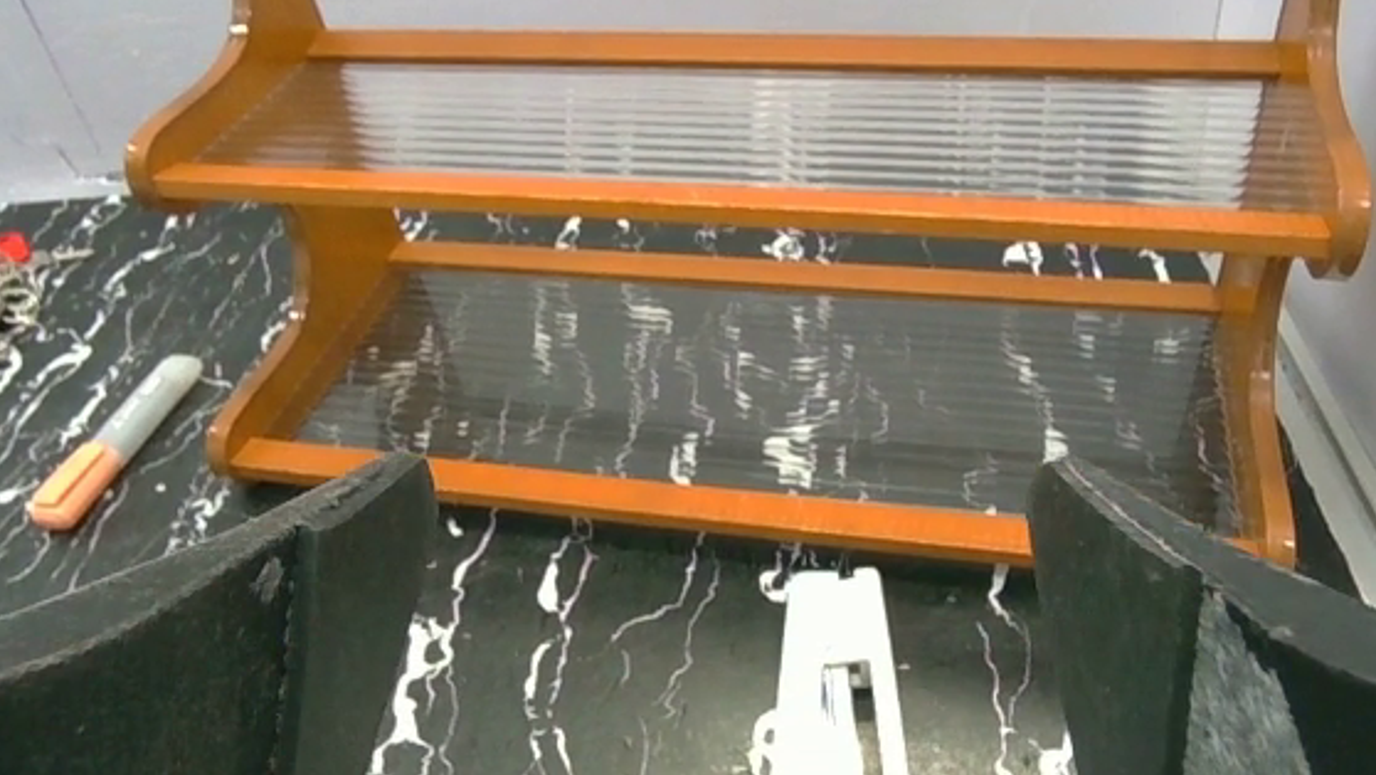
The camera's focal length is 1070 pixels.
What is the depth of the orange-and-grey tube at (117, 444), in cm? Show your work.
Physical span ≈ 11.7 cm
Edges: (41, 524), (199, 361)
Span in pixels = √((199 − 41)² + (524 − 361)²) = 227 px
Distance from the camera = focal length × physical span / span in pixels = 1070 × 11.7 / 227 = 55.1 cm
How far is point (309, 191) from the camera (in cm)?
44.7
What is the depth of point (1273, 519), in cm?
42.2
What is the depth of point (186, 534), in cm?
51.7
